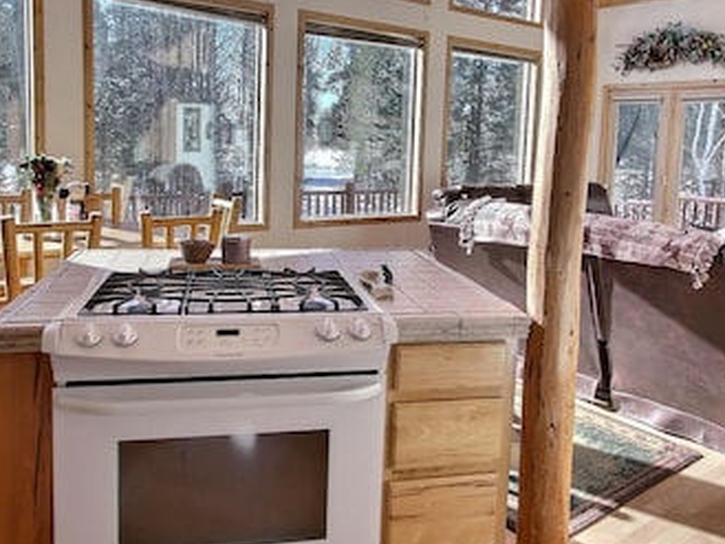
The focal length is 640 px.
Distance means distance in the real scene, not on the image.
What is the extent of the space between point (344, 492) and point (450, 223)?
8.32ft

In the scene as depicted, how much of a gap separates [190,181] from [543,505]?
3.78 metres

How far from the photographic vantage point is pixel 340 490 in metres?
1.61

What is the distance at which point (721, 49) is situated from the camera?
5.98 meters

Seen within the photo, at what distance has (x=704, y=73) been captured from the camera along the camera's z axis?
619cm

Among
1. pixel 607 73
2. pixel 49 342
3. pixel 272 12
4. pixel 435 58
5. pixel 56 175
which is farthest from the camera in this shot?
pixel 607 73

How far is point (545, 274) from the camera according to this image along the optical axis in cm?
179

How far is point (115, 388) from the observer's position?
1415mm

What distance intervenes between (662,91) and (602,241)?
4424mm

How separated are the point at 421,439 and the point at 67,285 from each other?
3.49 feet

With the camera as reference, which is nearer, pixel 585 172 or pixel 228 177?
pixel 585 172

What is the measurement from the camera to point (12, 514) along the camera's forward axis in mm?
1502

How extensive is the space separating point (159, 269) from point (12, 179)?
270 centimetres

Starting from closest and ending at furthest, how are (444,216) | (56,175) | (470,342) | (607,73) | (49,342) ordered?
1. (49,342)
2. (470,342)
3. (56,175)
4. (444,216)
5. (607,73)

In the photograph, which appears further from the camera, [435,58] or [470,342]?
[435,58]

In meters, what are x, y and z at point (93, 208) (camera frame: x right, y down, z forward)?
(-1.69, -0.42, 4.00)

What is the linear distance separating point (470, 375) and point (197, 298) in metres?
0.74

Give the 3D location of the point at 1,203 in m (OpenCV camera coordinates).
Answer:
(-2.15, -0.42, 3.79)

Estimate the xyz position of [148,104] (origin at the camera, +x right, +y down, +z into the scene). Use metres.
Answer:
(-1.56, -1.23, 4.55)

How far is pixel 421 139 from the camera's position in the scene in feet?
19.6

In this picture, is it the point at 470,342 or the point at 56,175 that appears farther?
the point at 56,175

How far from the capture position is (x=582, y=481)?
8.94ft

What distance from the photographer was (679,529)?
2419mm
